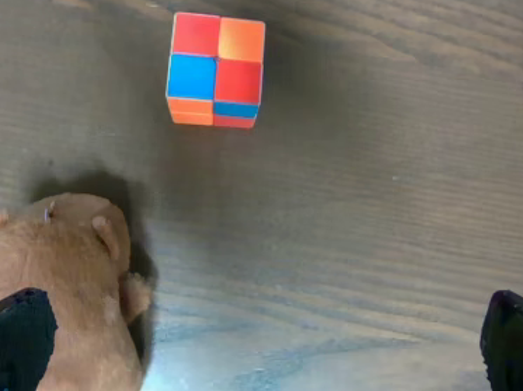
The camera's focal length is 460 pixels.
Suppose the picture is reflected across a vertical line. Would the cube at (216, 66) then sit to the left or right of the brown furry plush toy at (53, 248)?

left

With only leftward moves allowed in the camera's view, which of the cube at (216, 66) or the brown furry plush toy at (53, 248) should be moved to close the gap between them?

the cube

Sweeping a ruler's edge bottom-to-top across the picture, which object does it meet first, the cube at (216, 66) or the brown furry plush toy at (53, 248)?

the brown furry plush toy

